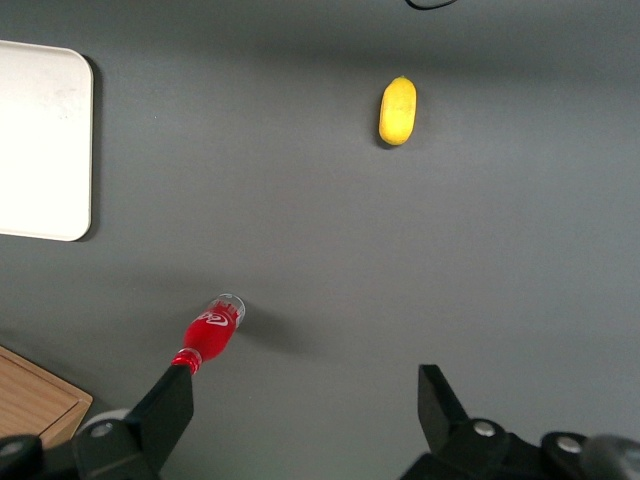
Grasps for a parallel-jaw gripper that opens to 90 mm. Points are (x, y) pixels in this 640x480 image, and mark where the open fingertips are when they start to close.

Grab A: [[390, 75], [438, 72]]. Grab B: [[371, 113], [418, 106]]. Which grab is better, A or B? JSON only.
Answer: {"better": "B", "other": "slips"}

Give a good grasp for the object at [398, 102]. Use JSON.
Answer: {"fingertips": [[371, 111], [418, 113]]}

